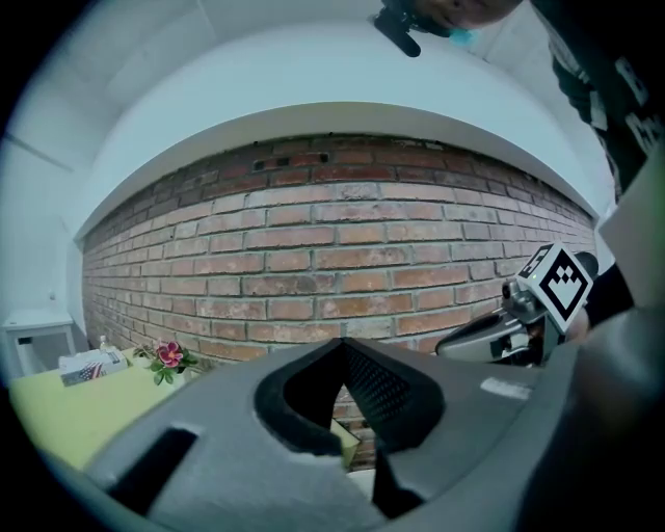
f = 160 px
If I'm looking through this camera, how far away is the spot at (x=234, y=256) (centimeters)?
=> Around 37.6 centimeters.
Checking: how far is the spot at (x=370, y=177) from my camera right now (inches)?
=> 15.4 inches or so.
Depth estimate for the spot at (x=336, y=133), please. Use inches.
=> I'd estimate 16.0 inches.
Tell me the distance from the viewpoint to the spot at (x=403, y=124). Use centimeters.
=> Roughly 31.8 centimeters.
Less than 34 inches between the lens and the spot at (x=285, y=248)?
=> yes
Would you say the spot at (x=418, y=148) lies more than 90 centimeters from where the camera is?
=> no
